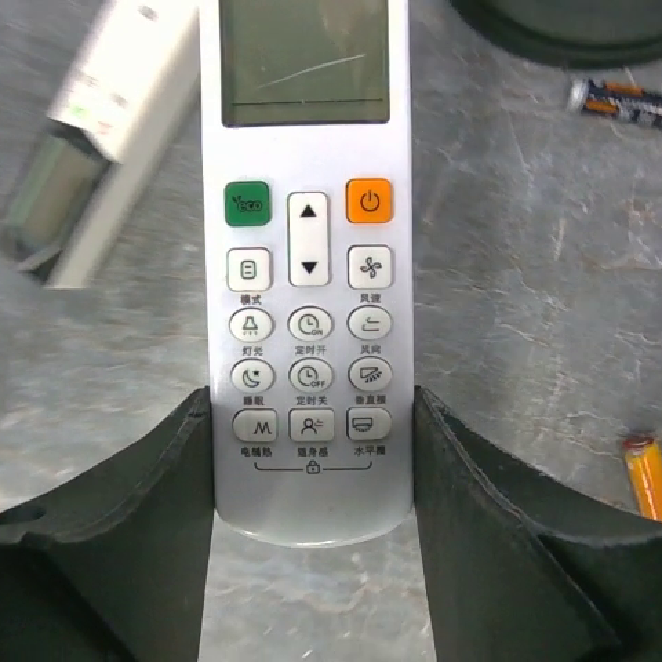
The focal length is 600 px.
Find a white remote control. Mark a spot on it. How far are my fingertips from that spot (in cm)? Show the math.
Where the fingertips would meet: at (315, 401), depth: about 14.9 cm
White remote control: at (312, 276), depth: about 12.8 cm
Forward = object depth - fingertip depth = 12.8 - 14.9 = -2.1 cm
Right of the fingertips: about -0.1 cm
Down from the fingertips: about -2.9 cm
Total distance = sqrt(forward^2 + right^2 + down^2) = sqrt((-2.1)^2 + (-0.1)^2 + (-2.9)^2) = 3.6 cm
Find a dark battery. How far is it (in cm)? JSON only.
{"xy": [643, 108], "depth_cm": 17.4}
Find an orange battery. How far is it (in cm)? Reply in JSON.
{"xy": [650, 479], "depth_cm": 18.0}
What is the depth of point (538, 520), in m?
0.07
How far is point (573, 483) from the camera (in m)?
0.19
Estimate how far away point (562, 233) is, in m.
0.19
